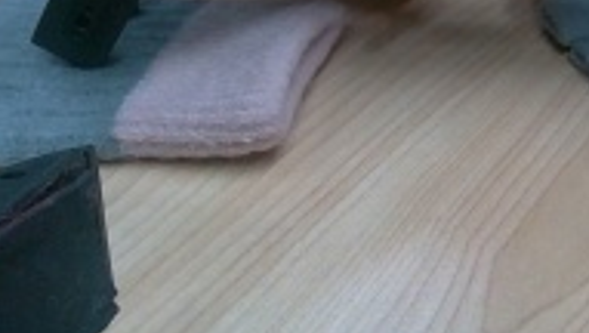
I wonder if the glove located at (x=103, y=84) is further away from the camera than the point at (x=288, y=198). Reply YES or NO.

YES

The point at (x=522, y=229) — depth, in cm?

Approximately 16.8 centimeters

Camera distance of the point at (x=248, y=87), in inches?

Approximately 8.1 inches

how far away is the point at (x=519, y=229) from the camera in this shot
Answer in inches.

Approximately 6.6 inches

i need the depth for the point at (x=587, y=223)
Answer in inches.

Approximately 6.6 inches

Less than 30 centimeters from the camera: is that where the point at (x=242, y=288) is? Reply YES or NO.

YES

